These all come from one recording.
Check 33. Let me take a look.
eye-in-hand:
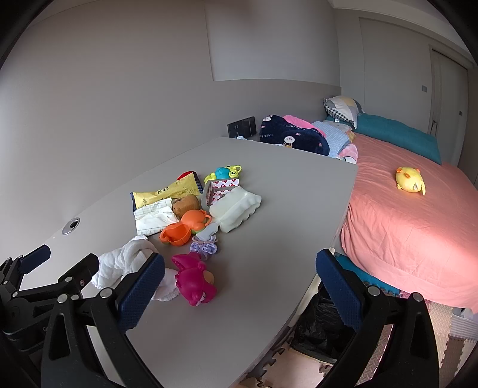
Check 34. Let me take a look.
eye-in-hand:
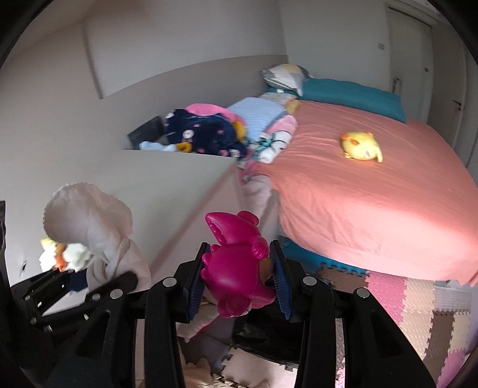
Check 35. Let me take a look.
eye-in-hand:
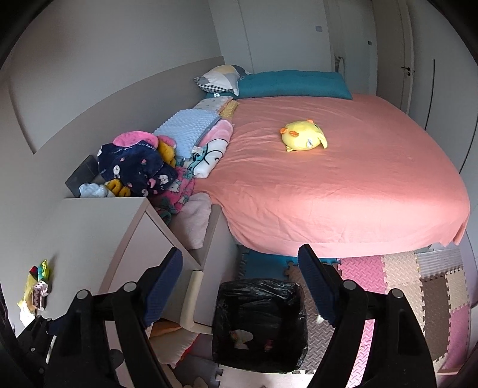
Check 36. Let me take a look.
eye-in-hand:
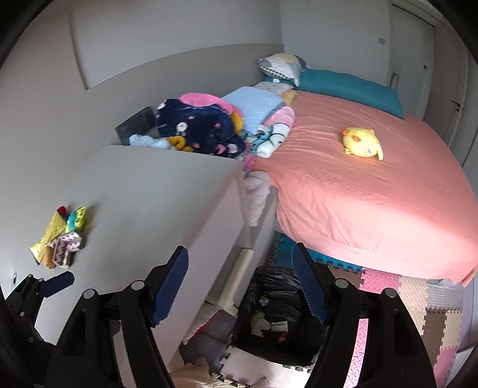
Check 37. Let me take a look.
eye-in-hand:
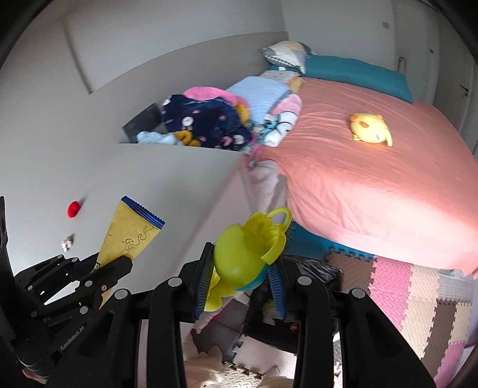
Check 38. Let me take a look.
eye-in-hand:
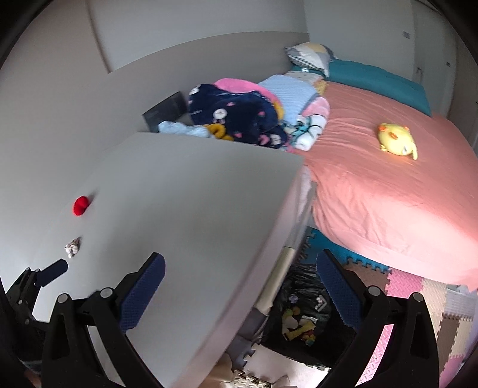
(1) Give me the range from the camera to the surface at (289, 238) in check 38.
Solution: 463 mm
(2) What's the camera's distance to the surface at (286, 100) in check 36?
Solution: 1140 mm
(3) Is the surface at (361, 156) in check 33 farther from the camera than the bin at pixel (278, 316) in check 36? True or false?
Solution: true
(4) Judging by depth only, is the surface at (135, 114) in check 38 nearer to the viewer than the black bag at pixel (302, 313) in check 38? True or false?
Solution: true
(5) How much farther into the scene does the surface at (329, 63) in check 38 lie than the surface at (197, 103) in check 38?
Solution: 625 mm
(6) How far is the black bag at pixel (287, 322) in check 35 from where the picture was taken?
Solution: 661 mm
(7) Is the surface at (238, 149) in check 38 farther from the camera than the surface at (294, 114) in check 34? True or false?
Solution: false
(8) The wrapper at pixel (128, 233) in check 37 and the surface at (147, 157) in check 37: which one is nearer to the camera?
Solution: the wrapper at pixel (128, 233) in check 37
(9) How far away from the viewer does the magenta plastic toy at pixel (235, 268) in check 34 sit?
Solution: 86 mm
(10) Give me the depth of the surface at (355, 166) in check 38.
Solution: 594 mm
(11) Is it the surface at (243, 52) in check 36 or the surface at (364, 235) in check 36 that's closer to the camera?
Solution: the surface at (364, 235) in check 36
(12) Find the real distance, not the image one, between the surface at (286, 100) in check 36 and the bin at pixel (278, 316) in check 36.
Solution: 1338 mm
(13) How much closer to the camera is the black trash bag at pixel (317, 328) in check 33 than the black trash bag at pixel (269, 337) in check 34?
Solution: 113 mm
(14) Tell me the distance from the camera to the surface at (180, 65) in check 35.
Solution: 1129 mm
